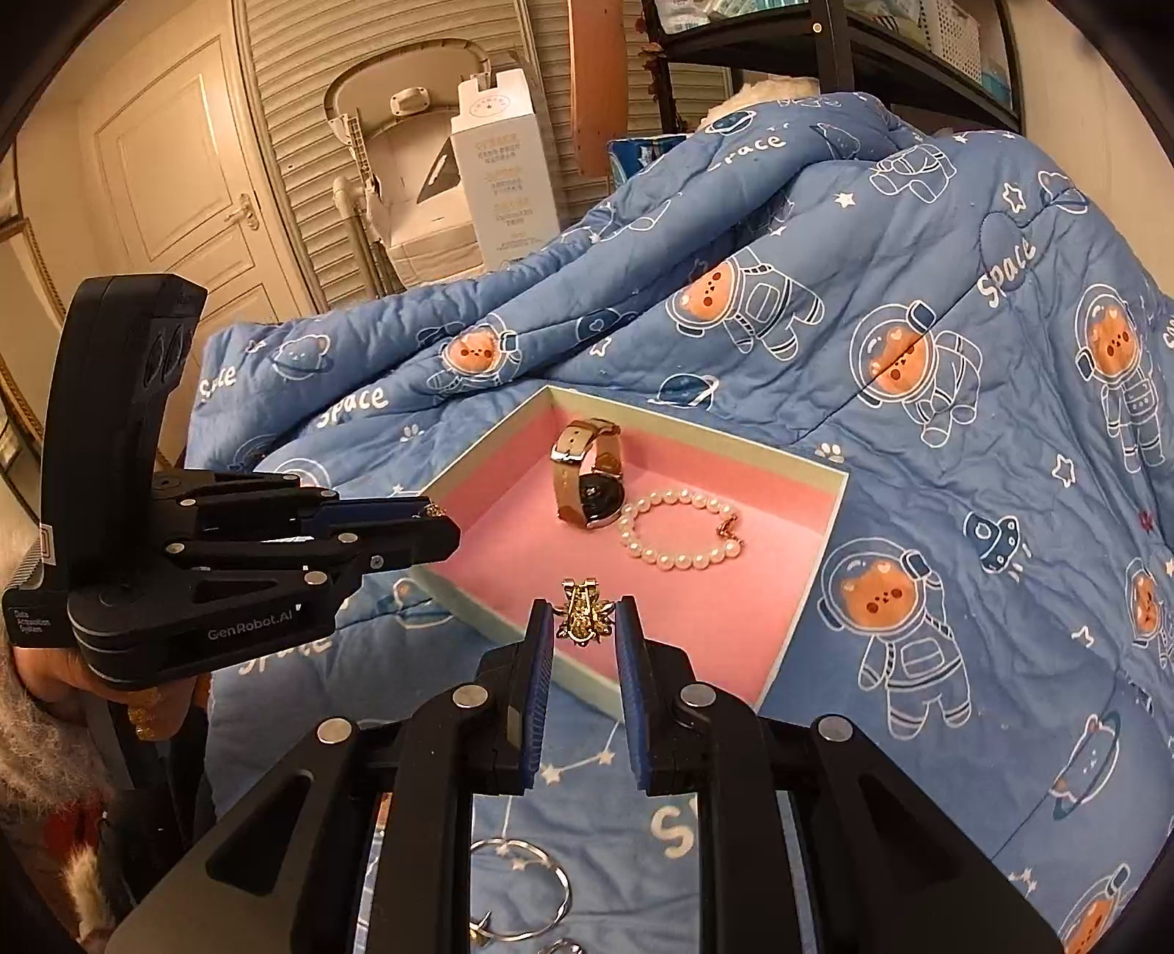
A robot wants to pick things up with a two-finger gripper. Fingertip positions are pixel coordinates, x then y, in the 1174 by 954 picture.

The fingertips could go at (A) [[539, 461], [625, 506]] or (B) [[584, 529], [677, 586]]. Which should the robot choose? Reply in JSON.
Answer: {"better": "A", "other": "finger_hits_object"}

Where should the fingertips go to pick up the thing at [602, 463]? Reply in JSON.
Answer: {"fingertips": [[522, 497], [641, 478]]}

